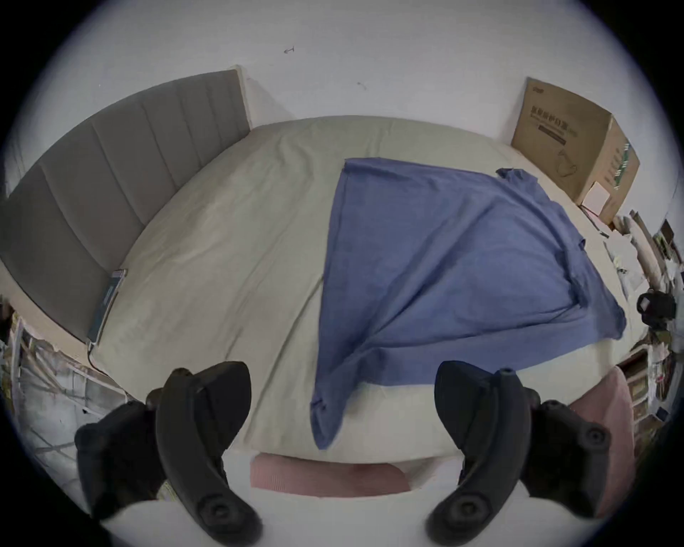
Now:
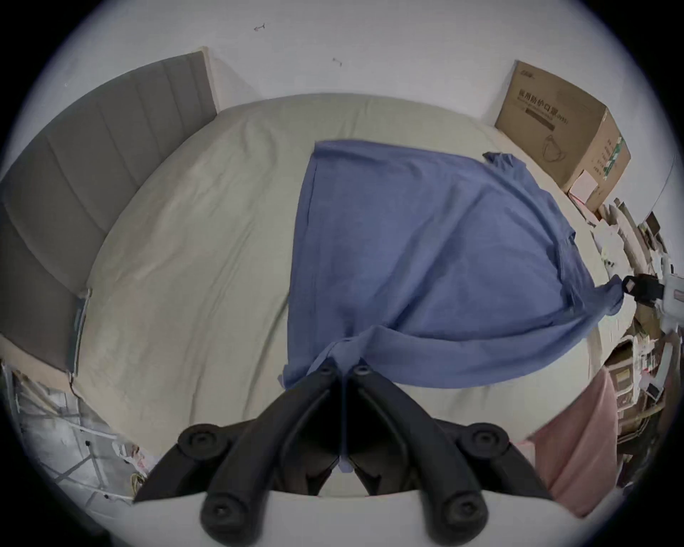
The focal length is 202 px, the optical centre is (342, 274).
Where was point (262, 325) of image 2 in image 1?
[297, 302]
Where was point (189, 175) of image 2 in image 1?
[230, 181]
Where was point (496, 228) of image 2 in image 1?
[506, 234]
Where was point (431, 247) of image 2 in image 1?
[445, 247]
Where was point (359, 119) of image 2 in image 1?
[384, 140]
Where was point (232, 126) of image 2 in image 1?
[267, 142]
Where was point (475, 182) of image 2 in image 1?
[487, 194]
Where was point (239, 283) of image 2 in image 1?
[279, 268]
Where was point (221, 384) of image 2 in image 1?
[253, 351]
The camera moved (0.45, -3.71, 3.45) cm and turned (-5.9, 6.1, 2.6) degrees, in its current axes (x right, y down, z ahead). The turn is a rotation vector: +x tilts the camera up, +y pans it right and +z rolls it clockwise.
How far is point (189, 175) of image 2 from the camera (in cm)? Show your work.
In image 1: (230, 181)
Lens distortion: too large to triangulate
Depth ≈ 31.7 cm
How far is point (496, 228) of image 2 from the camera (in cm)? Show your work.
In image 1: (506, 234)
Lens distortion: too large to triangulate
Depth ≈ 25.7 cm
